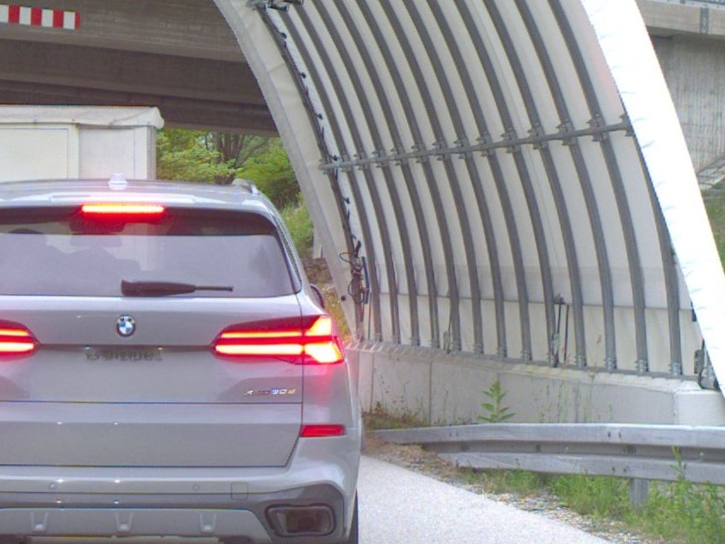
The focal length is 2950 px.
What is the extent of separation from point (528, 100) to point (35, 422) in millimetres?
12820

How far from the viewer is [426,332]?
28.5m

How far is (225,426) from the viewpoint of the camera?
11.1 meters

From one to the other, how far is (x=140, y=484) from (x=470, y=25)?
13.5 meters

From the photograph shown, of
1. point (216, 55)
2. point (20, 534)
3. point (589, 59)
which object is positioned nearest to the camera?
point (20, 534)

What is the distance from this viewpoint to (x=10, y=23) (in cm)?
4306

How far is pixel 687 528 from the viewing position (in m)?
15.9

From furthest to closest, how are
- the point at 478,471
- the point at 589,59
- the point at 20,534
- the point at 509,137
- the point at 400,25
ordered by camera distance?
the point at 400,25 → the point at 509,137 → the point at 589,59 → the point at 478,471 → the point at 20,534

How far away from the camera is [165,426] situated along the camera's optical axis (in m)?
11.1

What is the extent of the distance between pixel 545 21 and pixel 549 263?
2603mm

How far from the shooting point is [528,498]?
60.1ft

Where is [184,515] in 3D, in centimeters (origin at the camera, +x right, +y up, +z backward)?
(-66, -90, -1096)

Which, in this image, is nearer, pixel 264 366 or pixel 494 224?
pixel 264 366

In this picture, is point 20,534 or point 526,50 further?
point 526,50

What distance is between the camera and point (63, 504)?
10.9m

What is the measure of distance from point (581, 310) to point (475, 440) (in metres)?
3.01

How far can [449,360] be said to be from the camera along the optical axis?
86.4 ft

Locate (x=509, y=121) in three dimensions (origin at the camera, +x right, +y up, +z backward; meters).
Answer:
(1.19, 1.22, -24.14)

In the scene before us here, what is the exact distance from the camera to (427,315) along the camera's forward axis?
94.6 ft

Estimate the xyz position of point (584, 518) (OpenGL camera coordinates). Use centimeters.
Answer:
(126, -139, -1689)

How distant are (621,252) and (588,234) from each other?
770 mm

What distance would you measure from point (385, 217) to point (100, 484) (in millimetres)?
18308

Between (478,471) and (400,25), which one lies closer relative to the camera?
(478,471)
